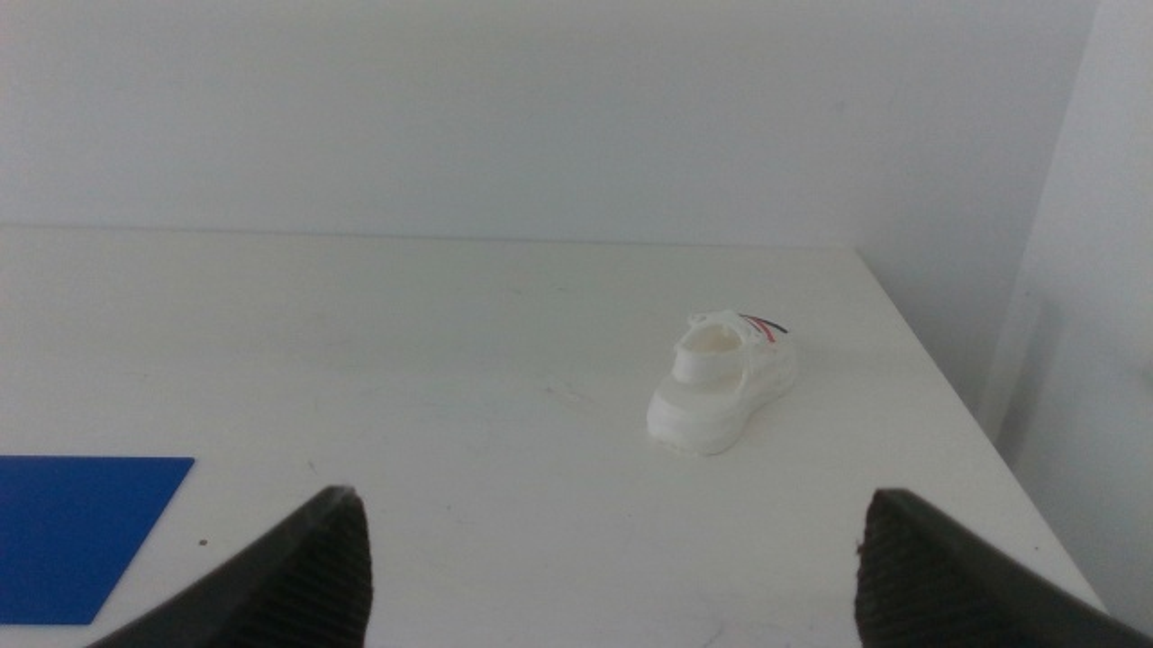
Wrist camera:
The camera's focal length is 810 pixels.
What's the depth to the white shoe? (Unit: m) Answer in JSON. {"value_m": 0.424}
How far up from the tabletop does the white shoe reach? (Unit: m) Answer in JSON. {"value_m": 0.043}
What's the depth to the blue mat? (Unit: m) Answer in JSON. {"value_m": 0.344}
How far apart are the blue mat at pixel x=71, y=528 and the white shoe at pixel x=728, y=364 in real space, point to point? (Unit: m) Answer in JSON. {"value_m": 0.311}
